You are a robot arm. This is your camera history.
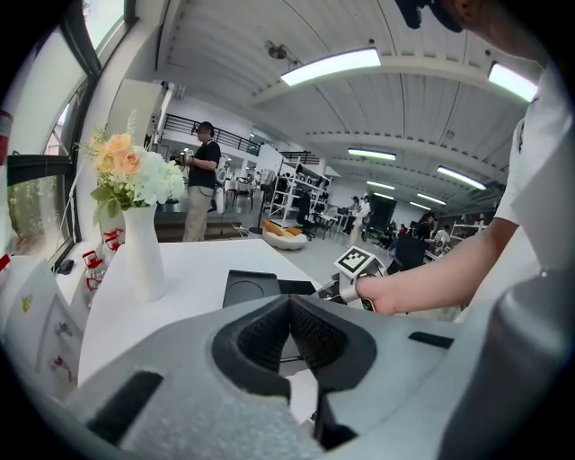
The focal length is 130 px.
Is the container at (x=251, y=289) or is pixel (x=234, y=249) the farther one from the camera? Checking the container at (x=251, y=289) against pixel (x=234, y=249), the farther from the camera turns out to be pixel (x=234, y=249).
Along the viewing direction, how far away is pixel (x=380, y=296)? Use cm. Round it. The picture puts pixel (x=380, y=296) at a depth of 19 cm.
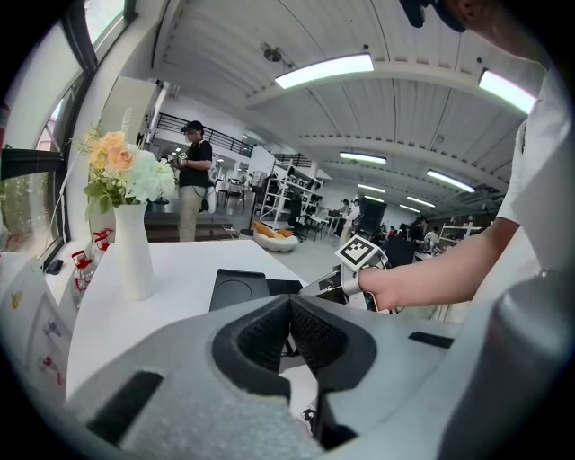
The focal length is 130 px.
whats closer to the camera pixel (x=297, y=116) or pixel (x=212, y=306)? Checking pixel (x=297, y=116) against pixel (x=212, y=306), the one with less depth is pixel (x=212, y=306).
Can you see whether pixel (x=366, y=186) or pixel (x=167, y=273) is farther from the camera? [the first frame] Checking pixel (x=366, y=186) against pixel (x=167, y=273), the farther from the camera turns out to be pixel (x=366, y=186).
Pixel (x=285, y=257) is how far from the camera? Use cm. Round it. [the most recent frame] Seen from the camera, pixel (x=285, y=257) lies at a depth of 248 cm.
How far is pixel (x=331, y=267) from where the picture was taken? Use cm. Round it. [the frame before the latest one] The range from the camera to pixel (x=331, y=267) is 242 cm.
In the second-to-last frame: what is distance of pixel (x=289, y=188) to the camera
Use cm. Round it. From where the picture was taken, pixel (x=289, y=188) is about 370 cm away.
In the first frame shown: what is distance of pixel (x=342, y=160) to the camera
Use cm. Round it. The estimated depth of pixel (x=342, y=160) from the camera is 462 cm.
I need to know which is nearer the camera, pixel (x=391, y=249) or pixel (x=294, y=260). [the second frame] Looking at pixel (x=391, y=249) and pixel (x=294, y=260), what sits nearer the lens is pixel (x=391, y=249).
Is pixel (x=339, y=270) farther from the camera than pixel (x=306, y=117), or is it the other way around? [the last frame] In terms of distance to the camera, between pixel (x=339, y=270) and pixel (x=306, y=117) the larger belongs to pixel (x=306, y=117).
